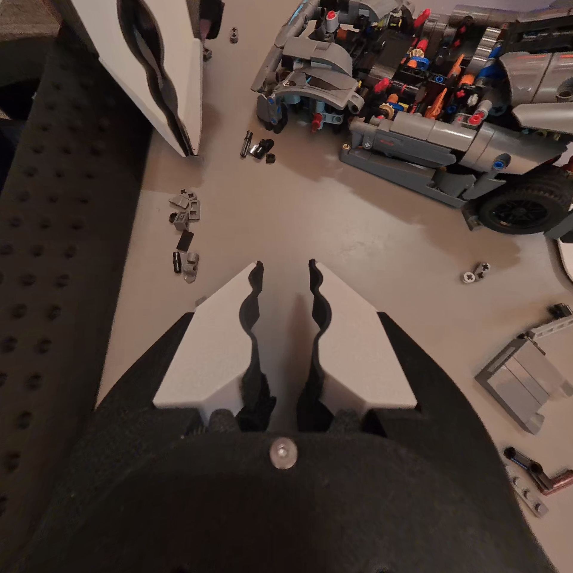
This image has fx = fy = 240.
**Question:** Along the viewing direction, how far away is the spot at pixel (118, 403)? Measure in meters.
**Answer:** approx. 0.062 m

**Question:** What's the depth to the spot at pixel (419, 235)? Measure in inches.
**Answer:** approx. 7.3 in

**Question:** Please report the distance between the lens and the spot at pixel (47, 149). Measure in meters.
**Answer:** approx. 0.191 m

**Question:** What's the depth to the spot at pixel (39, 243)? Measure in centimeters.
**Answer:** approx. 17.2 cm

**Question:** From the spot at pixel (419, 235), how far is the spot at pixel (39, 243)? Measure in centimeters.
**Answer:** approx. 27.9 cm

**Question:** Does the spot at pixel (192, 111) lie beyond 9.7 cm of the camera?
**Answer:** yes

